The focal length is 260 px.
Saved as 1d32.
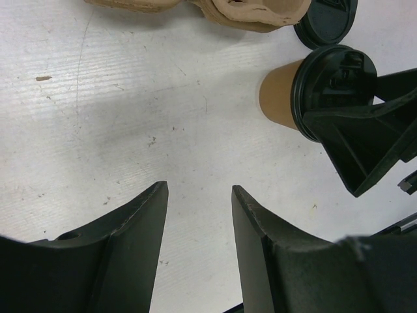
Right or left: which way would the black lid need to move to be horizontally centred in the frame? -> left
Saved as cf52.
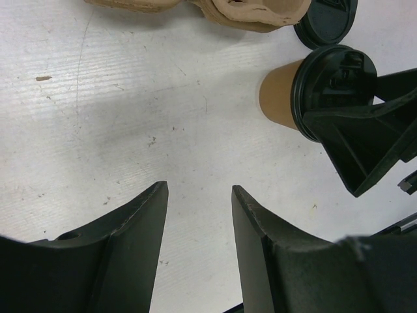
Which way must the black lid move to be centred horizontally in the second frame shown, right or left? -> left
